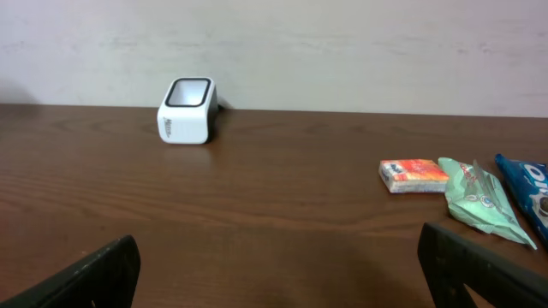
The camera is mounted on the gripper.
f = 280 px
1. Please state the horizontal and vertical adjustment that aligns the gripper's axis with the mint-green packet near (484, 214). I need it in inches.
Shift 9.2 in right and 4.6 in down.
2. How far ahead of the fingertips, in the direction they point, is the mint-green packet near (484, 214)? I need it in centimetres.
The mint-green packet near (484, 214): 17.7 cm.
